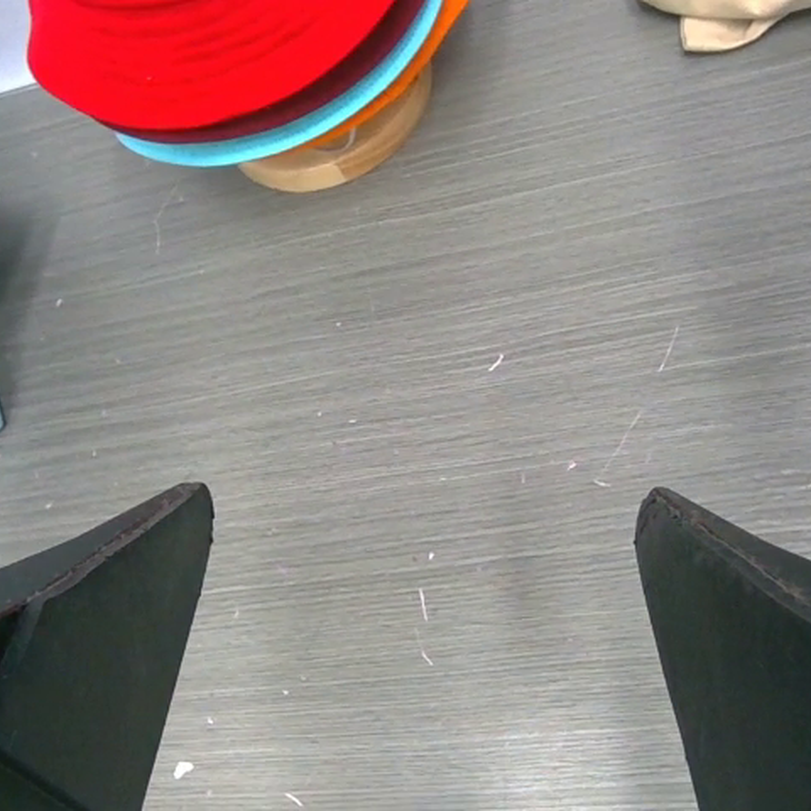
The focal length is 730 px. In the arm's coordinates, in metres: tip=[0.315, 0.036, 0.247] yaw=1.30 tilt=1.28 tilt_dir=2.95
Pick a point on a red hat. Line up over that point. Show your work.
Red hat: at (154, 63)
Going straight down, the gripper lands at: (548, 628)
Error right in the picture ≈ -0.149 m
Error up in the picture ≈ 0.242 m
Picture right, in the arm's axes = (cos(yaw), sin(yaw)) = (cos(1.30), sin(1.30)) = (0.267, 0.964)
Picture up, in the arm's axes = (-sin(yaw), cos(yaw)) = (-0.964, 0.267)
Move = error right × picture right + error up × picture up = -0.149 × (0.267, 0.964) + 0.242 × (-0.964, 0.267) = (-0.273, -0.079) m
Goal = tip + move = (0.315, 0.036) + (-0.273, -0.079) = (0.042, -0.043) m
Distance to move = √((-0.273)² + (-0.079)²) = 0.284 m
Lined up before moving (within 0.02 m)? 0.284 ≥ 0.02, so no
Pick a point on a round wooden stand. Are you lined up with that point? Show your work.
Round wooden stand: at (313, 168)
Going straight down, the gripper lands at: (548, 628)
Error right in the picture ≈ -0.125 m
Error up in the picture ≈ 0.280 m
Picture right, in the arm's axes = (cos(yaw), sin(yaw)) = (cos(1.30), sin(1.30)) = (0.267, 0.964)
Picture up, in the arm's axes = (-sin(yaw), cos(yaw)) = (-0.964, 0.267)
Move = error right × picture right + error up × picture up = -0.125 × (0.267, 0.964) + 0.280 × (-0.964, 0.267) = (-0.303, -0.046) m
Goal = tip + move = (0.315, 0.036) + (-0.303, -0.046) = (0.012, -0.010) m
Distance to move = √((-0.303)² + (-0.046)²) = 0.306 m
Lined up (within 0.02 m)? 0.306 ≥ 0.02, so no
